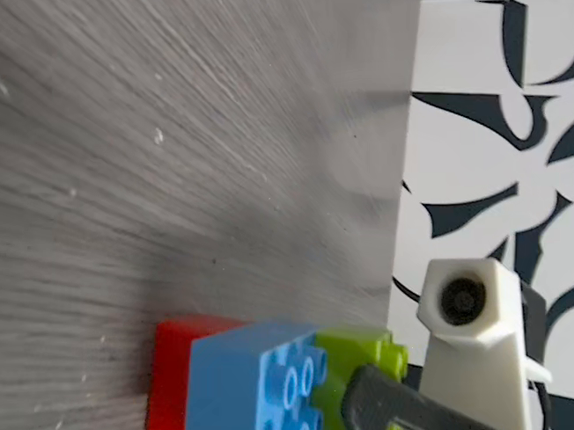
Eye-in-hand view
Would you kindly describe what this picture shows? A close-up view shows red, blue and green toy bricks by a gripper on a grey wood-grain surface, with a black and white patterned area to the right.
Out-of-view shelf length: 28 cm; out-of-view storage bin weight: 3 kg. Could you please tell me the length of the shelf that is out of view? 28 cm
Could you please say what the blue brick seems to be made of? Plastic, it seems
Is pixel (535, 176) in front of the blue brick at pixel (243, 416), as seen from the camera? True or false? False.
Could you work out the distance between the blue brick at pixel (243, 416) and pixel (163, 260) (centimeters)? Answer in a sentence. That's roughly 5.0 centimeters.
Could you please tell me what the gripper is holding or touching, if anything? The dark gripper part appears to be touching or right next to the green toy brick.
